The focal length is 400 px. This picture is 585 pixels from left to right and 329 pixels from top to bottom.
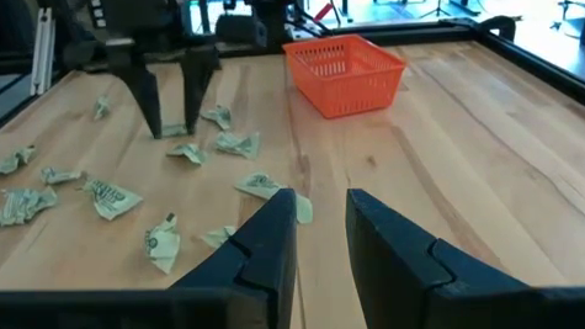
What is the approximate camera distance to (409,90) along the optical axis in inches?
21.20

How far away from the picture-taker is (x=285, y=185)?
37.2 centimetres

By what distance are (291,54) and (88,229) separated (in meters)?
0.32

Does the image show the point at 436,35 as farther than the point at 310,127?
Yes

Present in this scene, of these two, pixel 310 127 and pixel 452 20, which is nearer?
pixel 310 127

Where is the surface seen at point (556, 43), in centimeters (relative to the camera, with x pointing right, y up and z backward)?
(208.3, 95.4, -311.7)

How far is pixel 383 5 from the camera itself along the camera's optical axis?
3.74 metres

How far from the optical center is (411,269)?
6.9 cm

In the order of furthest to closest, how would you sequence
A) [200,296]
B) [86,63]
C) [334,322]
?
[86,63] → [334,322] → [200,296]

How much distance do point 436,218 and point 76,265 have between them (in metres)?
0.28

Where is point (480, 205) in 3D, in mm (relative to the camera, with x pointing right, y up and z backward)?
(155, -33, -333)

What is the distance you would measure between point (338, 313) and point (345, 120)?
0.27 meters

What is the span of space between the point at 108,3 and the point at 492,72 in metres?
0.51

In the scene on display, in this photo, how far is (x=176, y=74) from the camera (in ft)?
2.12

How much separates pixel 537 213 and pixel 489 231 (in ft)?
0.16

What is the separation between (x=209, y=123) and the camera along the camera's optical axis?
488mm

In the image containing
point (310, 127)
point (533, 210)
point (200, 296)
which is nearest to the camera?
point (200, 296)

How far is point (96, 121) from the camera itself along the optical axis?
1.683 ft

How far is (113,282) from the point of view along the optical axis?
28.4 cm

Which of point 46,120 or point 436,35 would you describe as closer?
point 46,120

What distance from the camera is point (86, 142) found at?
464 millimetres

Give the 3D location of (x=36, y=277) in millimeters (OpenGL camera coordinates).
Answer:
(-184, -81, -291)
